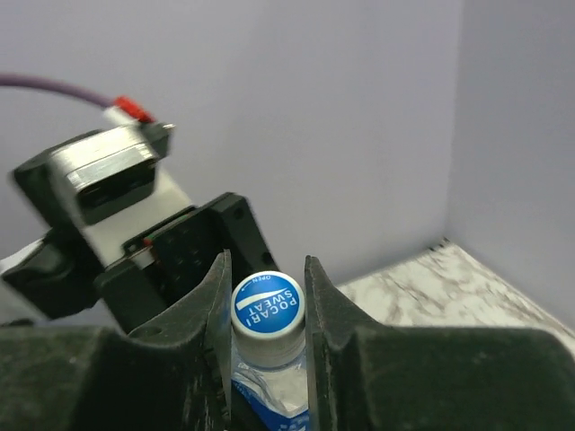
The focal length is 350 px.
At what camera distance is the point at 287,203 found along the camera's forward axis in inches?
29.41

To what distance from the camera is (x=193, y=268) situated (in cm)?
20.4

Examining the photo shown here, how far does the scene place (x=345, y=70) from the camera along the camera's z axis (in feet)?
2.132

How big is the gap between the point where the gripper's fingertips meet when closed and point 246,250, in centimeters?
6.1

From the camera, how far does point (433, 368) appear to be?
31 millimetres

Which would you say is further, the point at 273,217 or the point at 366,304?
the point at 366,304

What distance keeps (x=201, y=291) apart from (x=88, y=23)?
0.550 m

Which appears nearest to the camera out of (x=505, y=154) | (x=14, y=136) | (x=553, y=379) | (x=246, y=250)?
(x=553, y=379)

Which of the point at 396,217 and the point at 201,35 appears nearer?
the point at 201,35

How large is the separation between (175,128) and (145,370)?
1.977ft

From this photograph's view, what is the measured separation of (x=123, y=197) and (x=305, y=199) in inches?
23.41

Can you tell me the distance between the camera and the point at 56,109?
525 mm

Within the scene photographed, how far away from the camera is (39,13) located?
468 millimetres

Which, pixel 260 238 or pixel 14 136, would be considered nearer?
pixel 260 238

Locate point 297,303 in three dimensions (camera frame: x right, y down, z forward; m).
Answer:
(0.003, 0.029, 0.119)

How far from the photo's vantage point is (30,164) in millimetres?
226

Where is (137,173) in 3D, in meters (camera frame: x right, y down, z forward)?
(-0.072, -0.021, 0.167)

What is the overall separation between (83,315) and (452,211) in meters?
0.901

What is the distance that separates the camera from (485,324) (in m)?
0.722

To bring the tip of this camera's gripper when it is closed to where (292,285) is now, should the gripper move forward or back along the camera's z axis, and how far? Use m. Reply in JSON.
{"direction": "back", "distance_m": 0.025}

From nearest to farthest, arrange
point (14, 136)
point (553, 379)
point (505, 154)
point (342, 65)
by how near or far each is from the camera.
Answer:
point (553, 379), point (14, 136), point (342, 65), point (505, 154)

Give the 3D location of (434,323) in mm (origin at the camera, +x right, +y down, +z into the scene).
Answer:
(306, 224, 743)

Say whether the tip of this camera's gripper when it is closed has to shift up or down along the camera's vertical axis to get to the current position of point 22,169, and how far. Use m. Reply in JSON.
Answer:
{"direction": "up", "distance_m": 0.051}

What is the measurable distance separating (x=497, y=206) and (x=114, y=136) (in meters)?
0.811

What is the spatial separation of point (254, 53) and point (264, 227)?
343 millimetres

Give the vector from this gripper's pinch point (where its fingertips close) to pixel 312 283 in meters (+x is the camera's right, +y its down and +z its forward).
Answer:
(0.013, 0.001, -0.040)

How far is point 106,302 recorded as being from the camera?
163 mm
